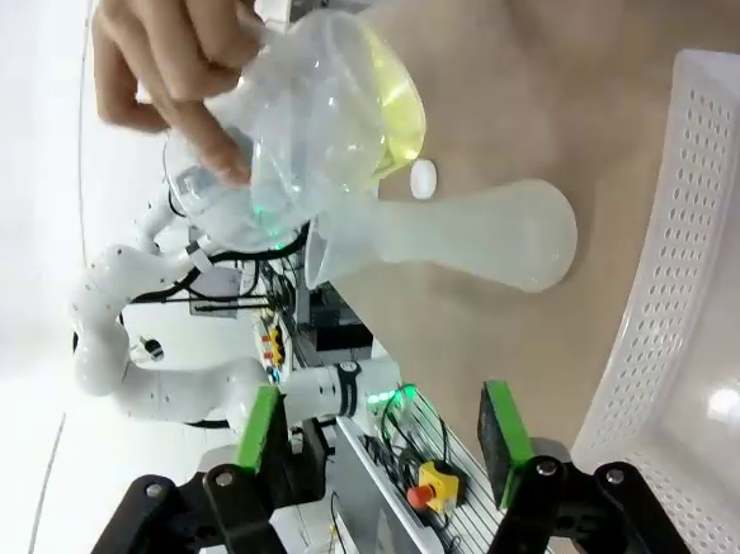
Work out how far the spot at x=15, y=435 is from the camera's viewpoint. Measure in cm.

295.9cm.

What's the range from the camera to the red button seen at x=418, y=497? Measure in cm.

75.7cm.

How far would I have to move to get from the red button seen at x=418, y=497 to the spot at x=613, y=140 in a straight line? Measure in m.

0.673m.

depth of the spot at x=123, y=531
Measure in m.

0.073m.

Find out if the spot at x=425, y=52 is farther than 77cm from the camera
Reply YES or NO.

NO.

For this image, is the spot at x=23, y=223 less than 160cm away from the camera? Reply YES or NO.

NO.

